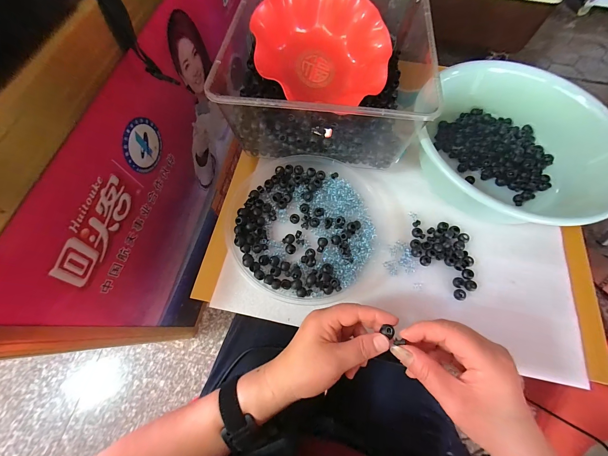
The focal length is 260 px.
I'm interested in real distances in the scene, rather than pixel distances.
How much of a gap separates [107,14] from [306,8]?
1.002ft

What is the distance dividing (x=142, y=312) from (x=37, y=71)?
17.11 inches

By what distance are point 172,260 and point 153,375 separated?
449 millimetres

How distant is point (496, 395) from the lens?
21.0 centimetres

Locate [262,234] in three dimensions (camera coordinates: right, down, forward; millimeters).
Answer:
(-64, 10, 393)

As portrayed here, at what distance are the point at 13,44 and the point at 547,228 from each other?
0.712 metres

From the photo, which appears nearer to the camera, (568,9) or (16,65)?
(16,65)

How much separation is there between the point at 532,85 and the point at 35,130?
0.699 meters

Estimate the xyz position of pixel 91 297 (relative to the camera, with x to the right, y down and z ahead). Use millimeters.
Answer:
(-328, 108, 397)

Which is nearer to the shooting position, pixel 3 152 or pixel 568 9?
pixel 3 152

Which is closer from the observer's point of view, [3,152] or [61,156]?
[3,152]

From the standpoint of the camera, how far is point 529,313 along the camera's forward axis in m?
0.363

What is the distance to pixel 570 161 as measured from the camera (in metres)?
0.432

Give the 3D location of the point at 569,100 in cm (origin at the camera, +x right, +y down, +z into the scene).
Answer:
(42.5, -20.4, 41.2)

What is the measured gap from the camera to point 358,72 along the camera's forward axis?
475 millimetres

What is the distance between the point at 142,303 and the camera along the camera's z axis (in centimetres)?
52.6

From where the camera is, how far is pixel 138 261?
482mm

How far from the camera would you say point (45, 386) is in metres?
0.780

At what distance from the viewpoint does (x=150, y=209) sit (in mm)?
484

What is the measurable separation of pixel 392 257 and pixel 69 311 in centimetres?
47.4

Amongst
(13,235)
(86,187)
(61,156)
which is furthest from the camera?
(86,187)

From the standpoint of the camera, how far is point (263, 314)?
1.188ft

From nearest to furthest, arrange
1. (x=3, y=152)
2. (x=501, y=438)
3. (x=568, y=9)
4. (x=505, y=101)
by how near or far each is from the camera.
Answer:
(x=501, y=438) < (x=3, y=152) < (x=505, y=101) < (x=568, y=9)
